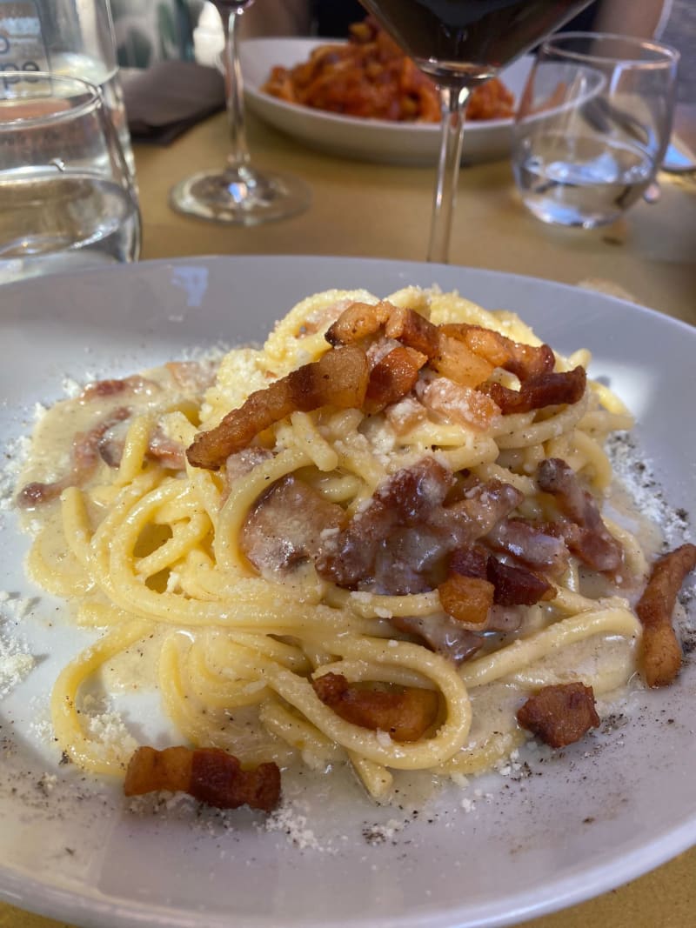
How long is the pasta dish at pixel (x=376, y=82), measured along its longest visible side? 6.1 in
